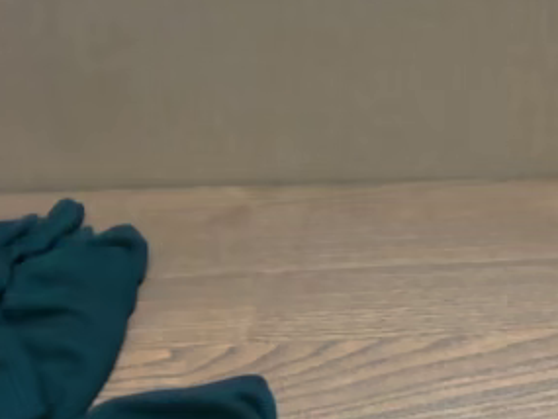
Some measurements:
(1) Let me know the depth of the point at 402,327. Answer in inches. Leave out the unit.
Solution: 16
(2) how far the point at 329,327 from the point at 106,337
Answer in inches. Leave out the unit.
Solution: 5
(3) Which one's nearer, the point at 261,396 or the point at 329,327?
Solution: point at 261,396
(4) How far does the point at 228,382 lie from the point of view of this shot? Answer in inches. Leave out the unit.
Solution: 14
